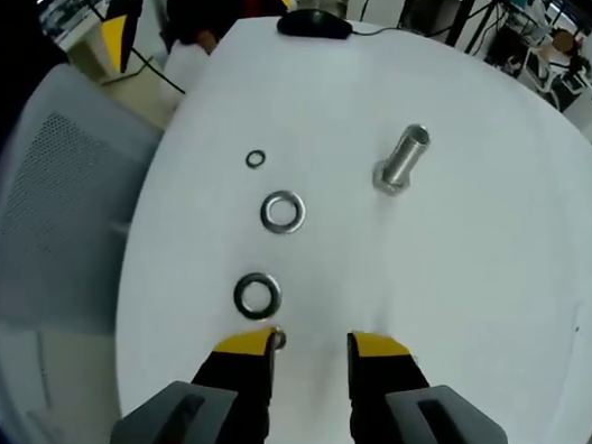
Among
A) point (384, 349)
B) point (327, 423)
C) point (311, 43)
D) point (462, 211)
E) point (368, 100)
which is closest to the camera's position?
point (384, 349)

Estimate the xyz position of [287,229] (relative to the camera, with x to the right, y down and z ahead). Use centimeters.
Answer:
(-0.6, 0.6, 18.2)

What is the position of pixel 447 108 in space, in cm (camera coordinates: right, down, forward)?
(18.5, -14.2, 22.4)

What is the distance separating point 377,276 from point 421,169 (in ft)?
0.358

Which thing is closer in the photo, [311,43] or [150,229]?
[150,229]

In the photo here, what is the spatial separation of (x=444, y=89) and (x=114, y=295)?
17.87 inches

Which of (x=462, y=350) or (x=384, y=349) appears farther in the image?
(x=462, y=350)

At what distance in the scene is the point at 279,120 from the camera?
0.217 m

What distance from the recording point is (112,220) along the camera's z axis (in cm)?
19.3

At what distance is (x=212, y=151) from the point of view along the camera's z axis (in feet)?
0.688

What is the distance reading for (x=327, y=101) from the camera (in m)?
0.224

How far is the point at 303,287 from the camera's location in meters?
0.169

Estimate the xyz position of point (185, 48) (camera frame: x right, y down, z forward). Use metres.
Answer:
(-0.407, -0.640, 0.631)

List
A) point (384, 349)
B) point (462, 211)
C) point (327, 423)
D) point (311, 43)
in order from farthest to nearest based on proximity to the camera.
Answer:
point (311, 43)
point (462, 211)
point (327, 423)
point (384, 349)

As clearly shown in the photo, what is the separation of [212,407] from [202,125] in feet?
0.798

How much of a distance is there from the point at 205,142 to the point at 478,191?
0.913 feet

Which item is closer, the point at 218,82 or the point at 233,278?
the point at 233,278

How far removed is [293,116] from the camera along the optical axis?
0.219 meters

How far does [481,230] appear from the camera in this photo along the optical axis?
17.6cm

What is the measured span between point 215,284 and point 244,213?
0.061m

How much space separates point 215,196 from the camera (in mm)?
195

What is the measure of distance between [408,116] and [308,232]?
169 millimetres

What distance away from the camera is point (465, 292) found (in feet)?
0.524
